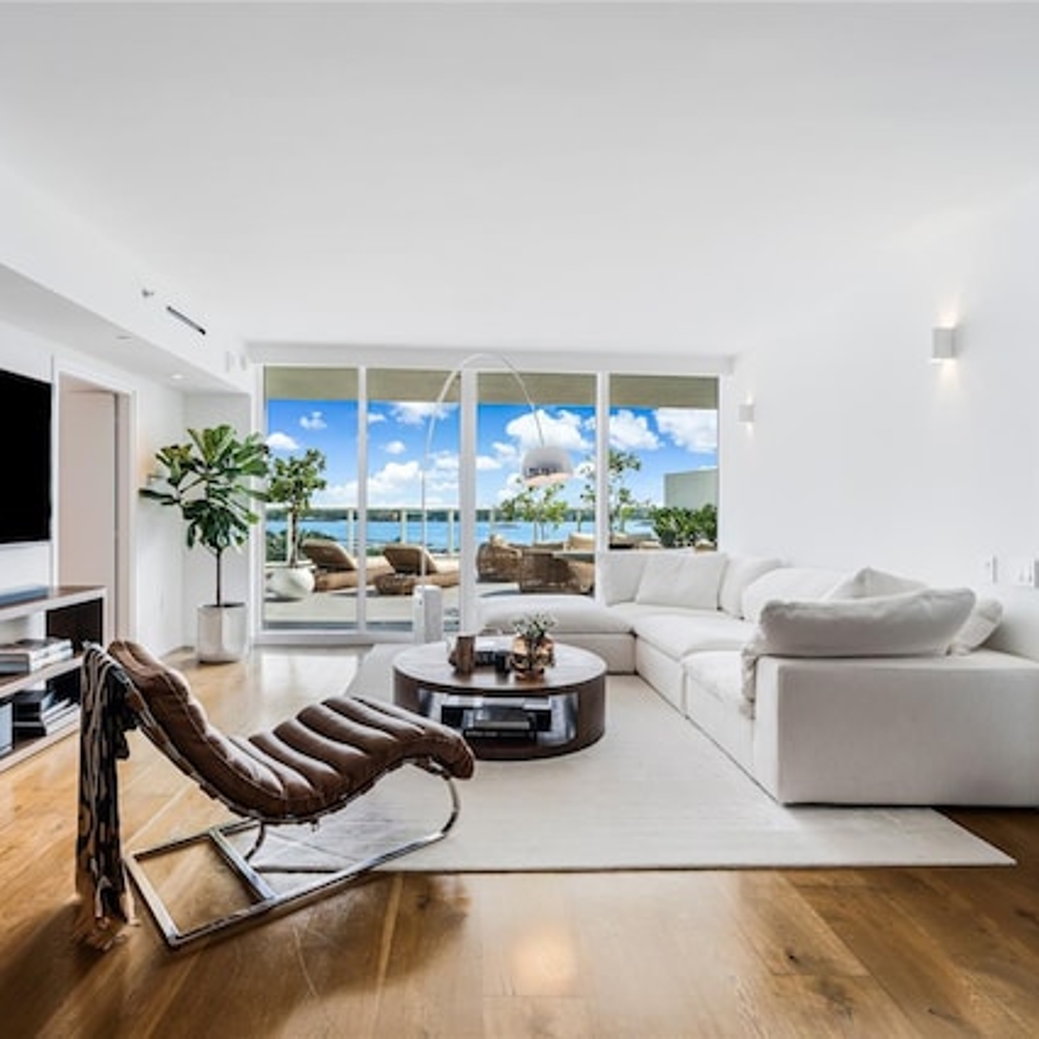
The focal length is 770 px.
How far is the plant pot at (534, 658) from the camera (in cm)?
379.1
